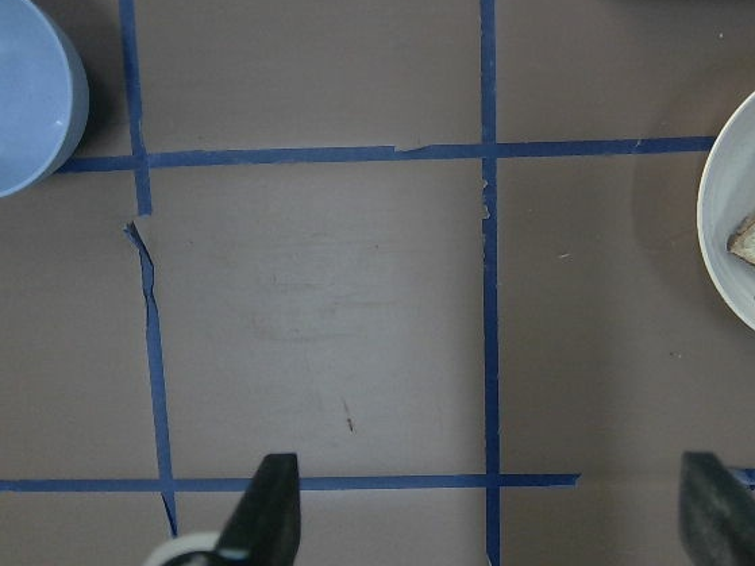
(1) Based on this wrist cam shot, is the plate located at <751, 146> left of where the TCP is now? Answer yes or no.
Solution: No
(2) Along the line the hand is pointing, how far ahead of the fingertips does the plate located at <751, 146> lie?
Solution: Roughly 267 millimeters ahead of the tips.
